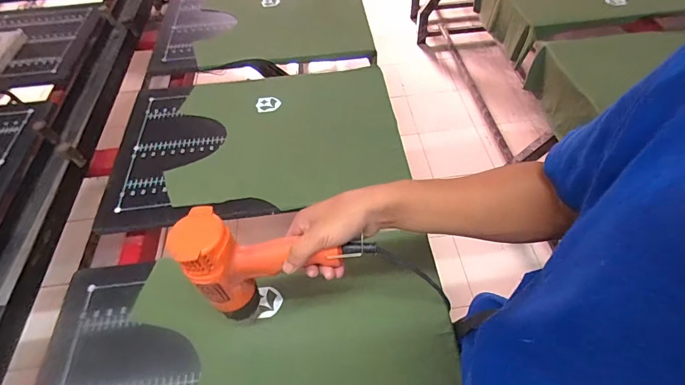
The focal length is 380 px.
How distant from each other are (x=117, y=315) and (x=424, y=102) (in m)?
1.66

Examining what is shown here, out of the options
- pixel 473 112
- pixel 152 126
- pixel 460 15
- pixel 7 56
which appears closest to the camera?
pixel 152 126

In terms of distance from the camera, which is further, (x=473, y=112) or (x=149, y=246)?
(x=473, y=112)

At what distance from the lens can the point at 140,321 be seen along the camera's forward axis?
598 millimetres

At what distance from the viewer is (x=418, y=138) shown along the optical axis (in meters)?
1.89

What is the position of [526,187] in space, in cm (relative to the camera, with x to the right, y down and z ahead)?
(20.7, -0.6, 42.5)

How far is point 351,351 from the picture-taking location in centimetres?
58.0

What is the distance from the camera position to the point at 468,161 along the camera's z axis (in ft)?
6.49

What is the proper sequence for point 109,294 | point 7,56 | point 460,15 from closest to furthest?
point 109,294 < point 7,56 < point 460,15

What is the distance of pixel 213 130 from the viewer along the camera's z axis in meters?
0.84

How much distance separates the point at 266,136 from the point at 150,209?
29.2 centimetres

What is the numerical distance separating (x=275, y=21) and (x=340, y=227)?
903 mm

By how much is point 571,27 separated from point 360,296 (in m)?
0.93

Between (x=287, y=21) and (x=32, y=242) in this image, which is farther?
(x=287, y=21)

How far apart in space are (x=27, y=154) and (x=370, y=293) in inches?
27.57

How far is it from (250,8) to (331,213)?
95.4 centimetres

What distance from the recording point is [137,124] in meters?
0.84

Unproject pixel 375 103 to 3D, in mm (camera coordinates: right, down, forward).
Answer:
(80, -211, 900)

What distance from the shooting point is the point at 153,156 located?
804mm

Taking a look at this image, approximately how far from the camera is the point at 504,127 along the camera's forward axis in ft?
6.13

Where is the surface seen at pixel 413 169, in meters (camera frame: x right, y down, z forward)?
(0.375, -0.122, 2.003)

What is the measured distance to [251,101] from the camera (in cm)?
87.9

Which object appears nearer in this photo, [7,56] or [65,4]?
[7,56]
